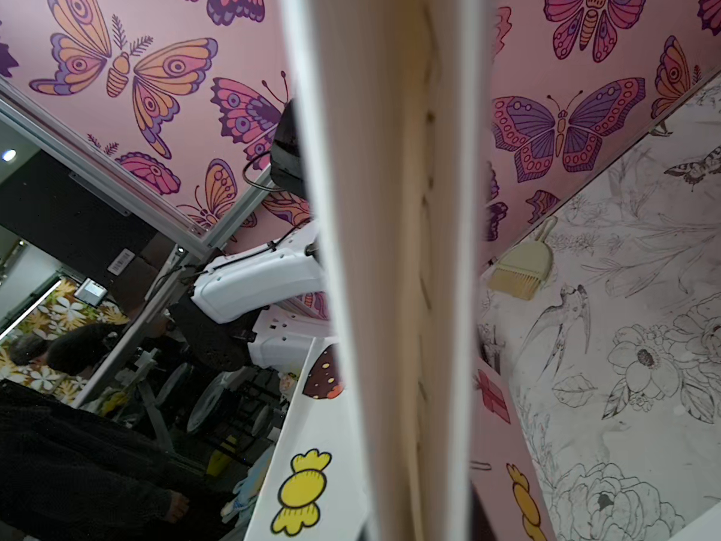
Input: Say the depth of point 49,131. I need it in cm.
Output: around 72.0 cm
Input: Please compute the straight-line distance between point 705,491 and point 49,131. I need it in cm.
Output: around 96.5 cm
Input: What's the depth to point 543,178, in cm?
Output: around 73.1 cm
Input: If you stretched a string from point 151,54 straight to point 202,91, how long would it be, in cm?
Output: around 7.9 cm
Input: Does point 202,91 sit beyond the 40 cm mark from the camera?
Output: yep
